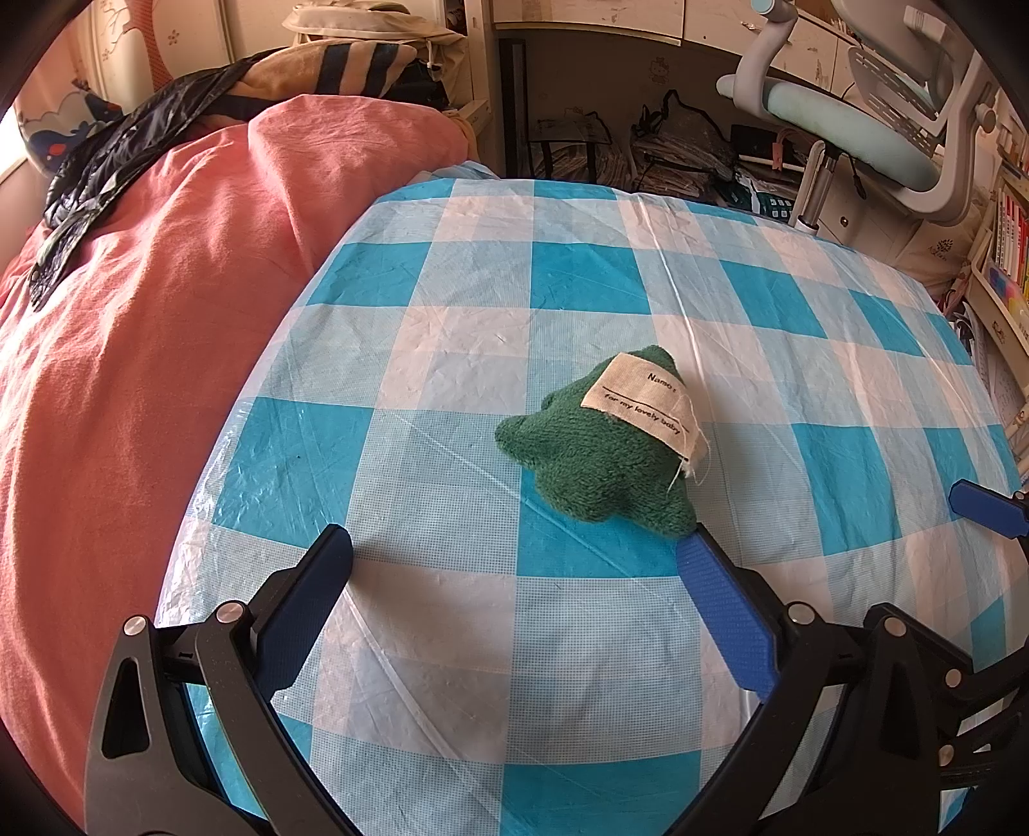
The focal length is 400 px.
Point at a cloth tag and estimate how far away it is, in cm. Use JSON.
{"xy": [634, 390], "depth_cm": 11.2}
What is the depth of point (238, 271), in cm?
17.1
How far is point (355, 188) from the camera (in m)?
0.24
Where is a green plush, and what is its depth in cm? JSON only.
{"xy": [595, 465], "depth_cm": 9.8}
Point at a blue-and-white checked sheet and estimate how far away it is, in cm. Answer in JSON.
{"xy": [512, 669], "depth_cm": 9.1}
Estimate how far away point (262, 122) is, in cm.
24.2
